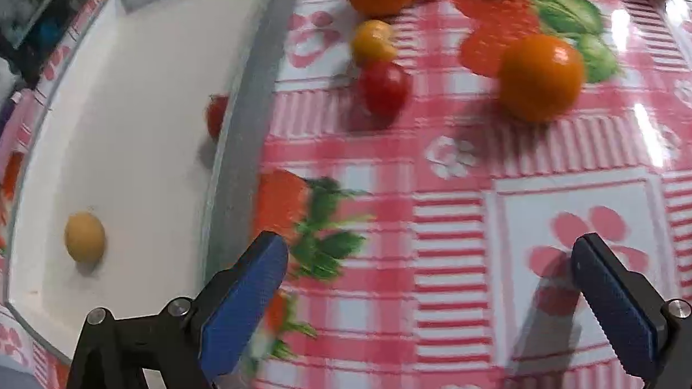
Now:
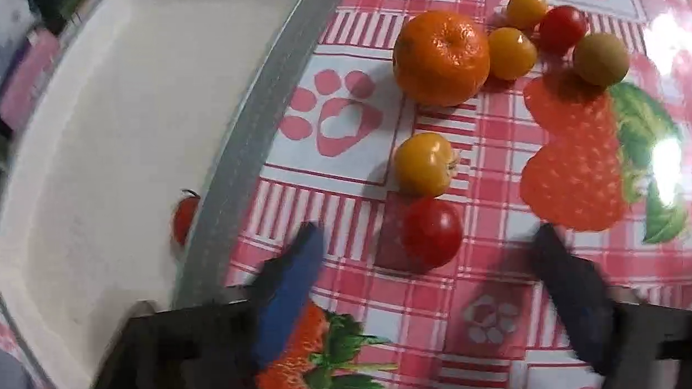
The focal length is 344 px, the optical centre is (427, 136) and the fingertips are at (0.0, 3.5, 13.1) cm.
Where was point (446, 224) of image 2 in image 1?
[394, 78]
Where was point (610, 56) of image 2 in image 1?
out of view
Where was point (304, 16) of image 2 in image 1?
out of view
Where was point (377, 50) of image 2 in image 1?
out of view
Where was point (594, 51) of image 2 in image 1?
out of view
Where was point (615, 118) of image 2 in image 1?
[531, 3]
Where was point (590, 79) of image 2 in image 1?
out of view
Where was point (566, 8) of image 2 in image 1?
out of view
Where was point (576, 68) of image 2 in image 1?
out of view
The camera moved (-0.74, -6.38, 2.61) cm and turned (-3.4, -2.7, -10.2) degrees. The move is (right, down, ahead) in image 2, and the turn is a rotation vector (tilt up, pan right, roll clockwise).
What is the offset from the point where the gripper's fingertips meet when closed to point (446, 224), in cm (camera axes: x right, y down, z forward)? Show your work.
Match in image 1: (394, 78)
Lens distortion: small
Corrected for the turn = (394, 78) rotated by (3.4, 2.7, 10.2) degrees = (423, 54)
Shift in y = 54 − 224 = -170 px
Pixels from centre = 54 − 136 = -82 px
Depth = (focal length × move down − pixels from centre × move ahead) / shift = (344 × (-6.38) − (-82) × 2.61) / (-170) = (-2194.72 − (-214.02)) / (-170) = -1980.7 / (-170) = 11.7 cm
Right of the camera = (x − centre x) × depth / focal length = (446 − 427) × 11.7 / 344 = 0.6 cm
Down from the camera = (y − centre y) × depth / focal length = (224 − 136) × 11.7 / 344 = 3.0 cm
Offset = (right, down, depth) − fingertips = (0.6, 3.0, 11.7) − (0.0, 3.5, 13.1) = (0.6, -0.5, -1.4) cm
Between the fingers? yes
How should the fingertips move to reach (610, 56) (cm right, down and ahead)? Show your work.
Match in image 1: out of view, so can't triangulate
Estimated depth ≈ 13.6 cm
Right of the camera ≈ 8.2 cm
Down from the camera ≈ -3.6 cm
Offset = (right, down, depth) − fingertips = (8.2, -3.6, 13.6) − (0.0, 3.5, 13.1) = (8.2, -7.1, 0.5) cm
Between the fingers? no
